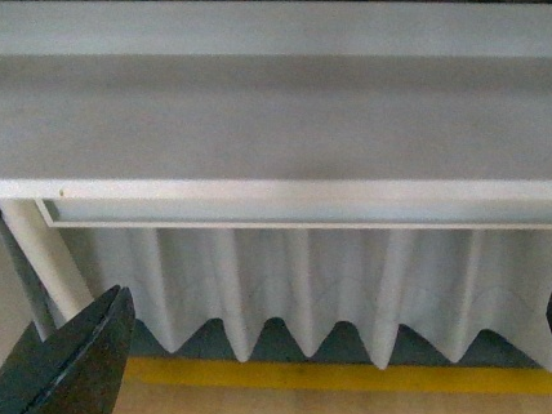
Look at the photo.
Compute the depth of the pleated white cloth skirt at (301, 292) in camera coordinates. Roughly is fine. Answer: 79 cm or so.
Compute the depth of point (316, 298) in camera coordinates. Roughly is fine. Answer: 82 cm or so.
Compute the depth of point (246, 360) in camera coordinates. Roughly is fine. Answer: 84 cm or so.
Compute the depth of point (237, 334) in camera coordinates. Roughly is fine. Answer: 83 cm or so.
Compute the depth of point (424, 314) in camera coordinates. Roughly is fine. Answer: 84 cm or so.
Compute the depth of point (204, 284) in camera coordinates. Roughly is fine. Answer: 85 cm or so.
